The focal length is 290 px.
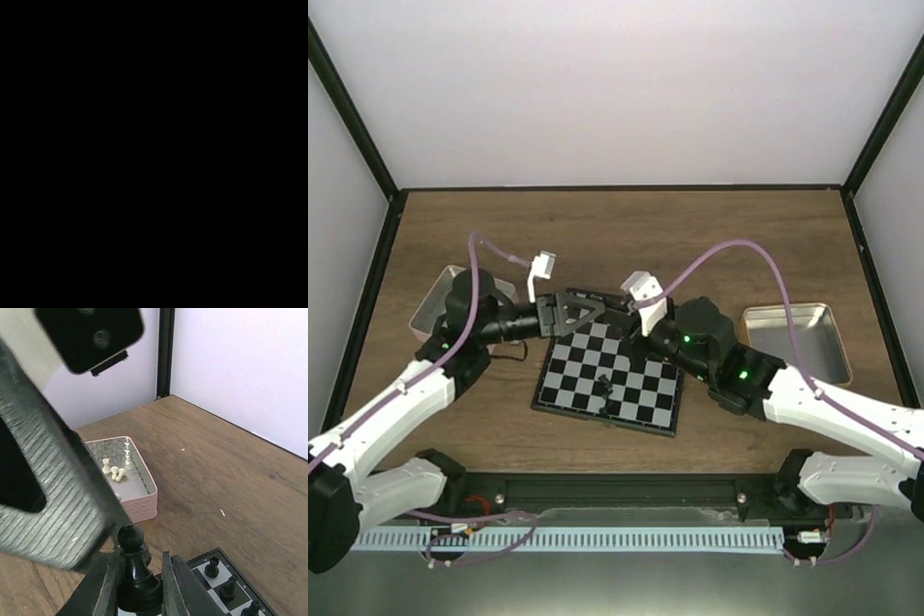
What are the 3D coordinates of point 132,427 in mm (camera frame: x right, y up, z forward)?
(-52, 81, 690)

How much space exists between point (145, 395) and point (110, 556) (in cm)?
81.1

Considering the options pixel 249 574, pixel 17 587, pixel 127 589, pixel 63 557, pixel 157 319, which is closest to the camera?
pixel 63 557

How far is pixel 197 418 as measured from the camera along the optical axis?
0.728 m

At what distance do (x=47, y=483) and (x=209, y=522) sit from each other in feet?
1.369

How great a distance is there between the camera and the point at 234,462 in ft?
1.933

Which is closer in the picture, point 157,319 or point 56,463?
point 56,463

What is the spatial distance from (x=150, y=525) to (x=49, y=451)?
39.3 cm

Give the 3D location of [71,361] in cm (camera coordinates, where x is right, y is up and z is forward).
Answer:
(-3.9, 4.7, 13.7)

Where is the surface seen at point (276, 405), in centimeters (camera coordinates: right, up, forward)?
(25.8, 11.9, 63.8)

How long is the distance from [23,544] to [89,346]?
0.101m

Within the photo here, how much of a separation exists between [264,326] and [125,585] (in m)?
0.634

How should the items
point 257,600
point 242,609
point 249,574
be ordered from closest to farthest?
1. point 257,600
2. point 242,609
3. point 249,574

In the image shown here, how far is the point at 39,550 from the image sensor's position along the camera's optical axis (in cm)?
6.5

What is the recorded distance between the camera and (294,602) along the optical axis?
36.4 centimetres

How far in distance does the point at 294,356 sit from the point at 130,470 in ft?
1.244

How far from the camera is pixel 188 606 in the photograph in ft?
0.202

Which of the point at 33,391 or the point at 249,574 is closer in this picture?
the point at 33,391

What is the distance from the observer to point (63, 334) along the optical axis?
12.6 centimetres

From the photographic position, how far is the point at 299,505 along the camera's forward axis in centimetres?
50.0

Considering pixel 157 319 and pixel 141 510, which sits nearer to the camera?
pixel 141 510

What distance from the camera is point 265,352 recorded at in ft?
2.013

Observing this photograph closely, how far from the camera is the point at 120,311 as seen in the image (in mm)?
132
